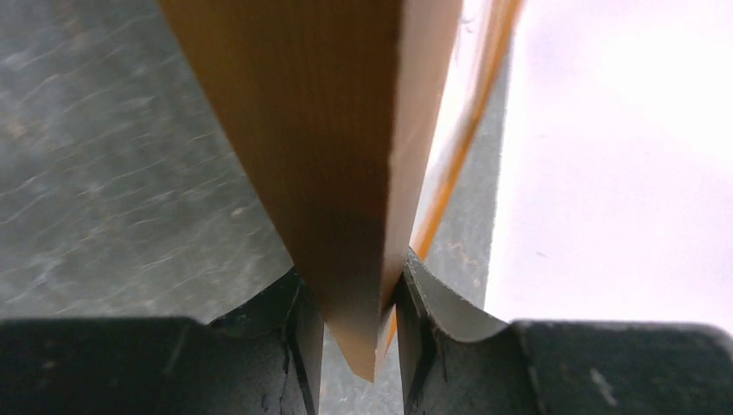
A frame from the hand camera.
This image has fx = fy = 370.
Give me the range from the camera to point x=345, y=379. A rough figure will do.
38 cm.

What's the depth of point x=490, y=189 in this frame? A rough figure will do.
61 cm.

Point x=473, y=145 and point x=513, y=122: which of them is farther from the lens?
Point x=513, y=122.

